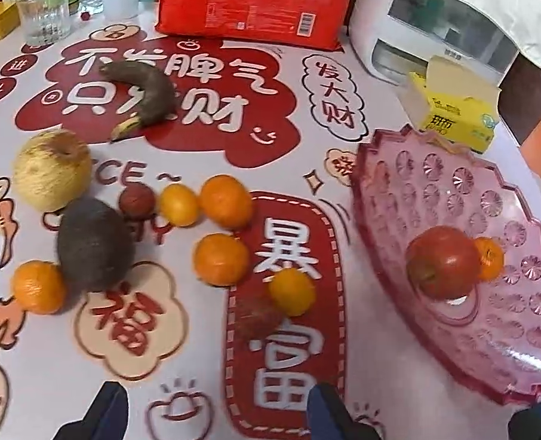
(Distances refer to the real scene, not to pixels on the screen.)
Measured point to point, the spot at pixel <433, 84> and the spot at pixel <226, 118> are 0.31 meters apart.
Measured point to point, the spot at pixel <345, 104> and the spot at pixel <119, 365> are 0.42 meters apart.
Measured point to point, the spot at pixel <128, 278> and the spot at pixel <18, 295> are 0.08 meters apart.
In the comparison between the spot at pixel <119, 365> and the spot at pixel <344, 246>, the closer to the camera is the spot at pixel <119, 365>.
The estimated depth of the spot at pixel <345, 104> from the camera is 0.48 meters.
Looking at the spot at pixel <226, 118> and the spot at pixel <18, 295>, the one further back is the spot at pixel <226, 118>.
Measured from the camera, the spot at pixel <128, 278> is 0.26 meters away.
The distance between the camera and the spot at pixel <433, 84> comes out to 0.48 meters.
